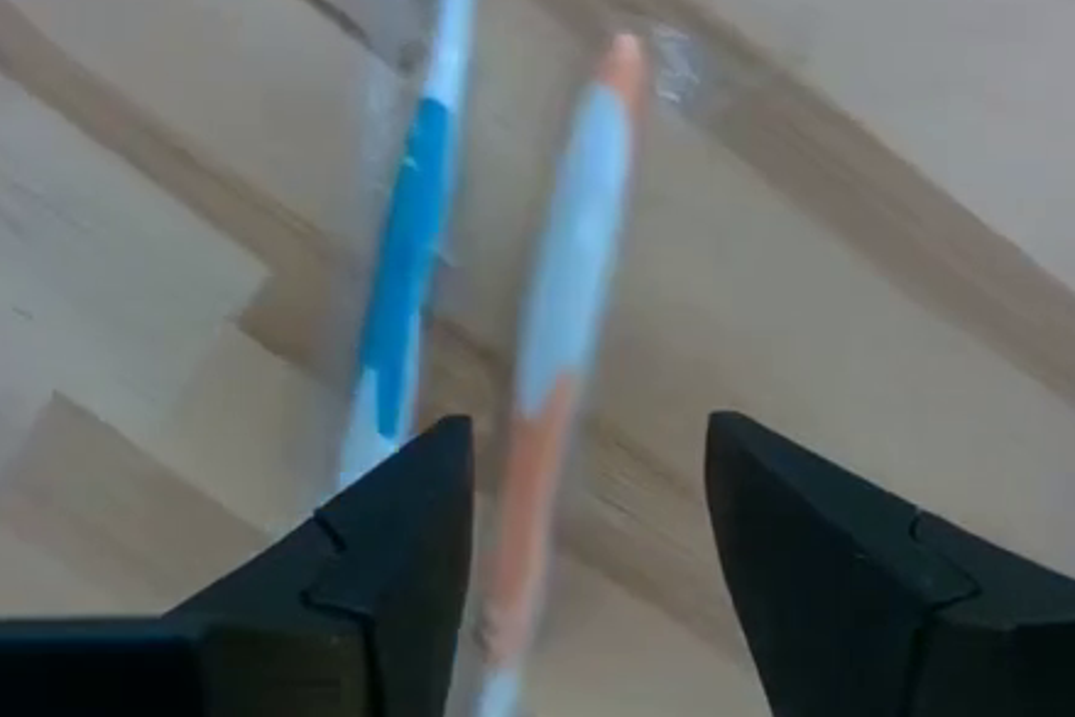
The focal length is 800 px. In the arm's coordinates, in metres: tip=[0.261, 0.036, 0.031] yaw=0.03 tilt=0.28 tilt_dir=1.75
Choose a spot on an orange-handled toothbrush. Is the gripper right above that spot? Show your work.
Orange-handled toothbrush: at (542, 375)
Where the gripper would land: (598, 397)
Offset right in the picture ≈ -0.011 m
Offset up in the picture ≈ 0.004 m
Picture right, in the arm's axes = (cos(yaw), sin(yaw)) = (cos(0.03), sin(0.03)) = (1.000, 0.030)
Picture up, in the arm's axes = (-sin(yaw), cos(yaw)) = (-0.030, 1.000)
Move = offset right × picture right + offset up × picture up = -0.011 × (1.000, 0.030) + 0.004 × (-0.030, 1.000) = (-0.011, 0.004) m
New position = tip + move = (0.261, 0.036) + (-0.011, 0.004) = (0.250, 0.040) m
Distance to move = √((-0.011)² + 0.004²) = 0.012 m
Lined up (within 0.02 m)? 0.012 < 0.02, so yes
